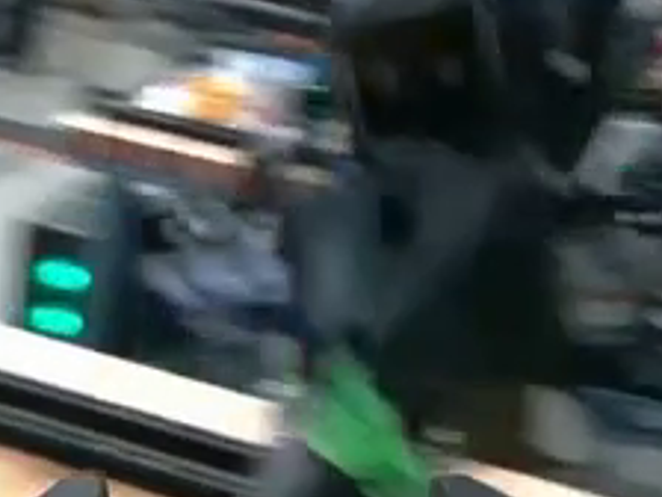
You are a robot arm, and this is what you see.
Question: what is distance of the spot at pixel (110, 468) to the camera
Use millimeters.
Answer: 652 mm

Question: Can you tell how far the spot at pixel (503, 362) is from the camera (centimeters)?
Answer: 26 cm

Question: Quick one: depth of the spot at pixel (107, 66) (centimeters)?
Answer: 552 cm

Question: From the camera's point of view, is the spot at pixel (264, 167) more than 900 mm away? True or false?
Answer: true

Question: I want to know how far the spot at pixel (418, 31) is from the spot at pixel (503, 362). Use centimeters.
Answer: 10 cm

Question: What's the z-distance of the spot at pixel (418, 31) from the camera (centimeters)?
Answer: 29 cm

